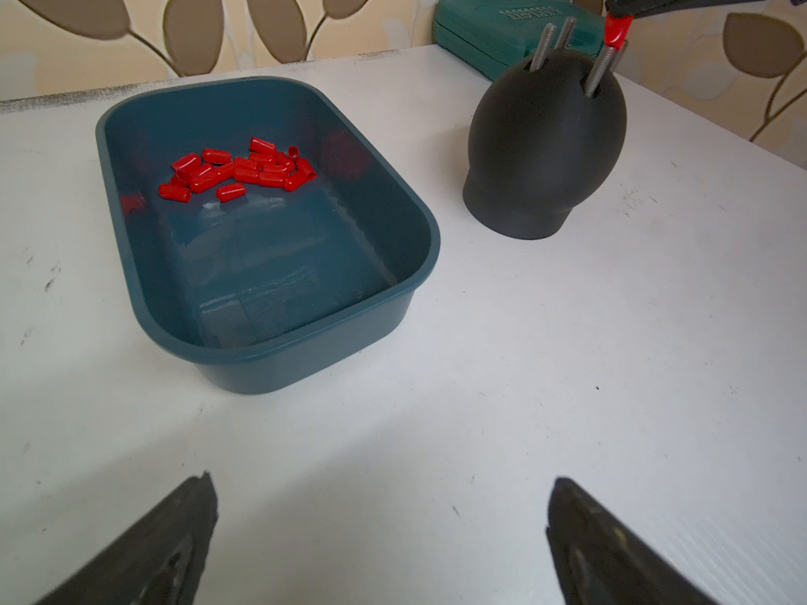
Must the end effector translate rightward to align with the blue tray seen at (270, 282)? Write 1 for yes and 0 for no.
0
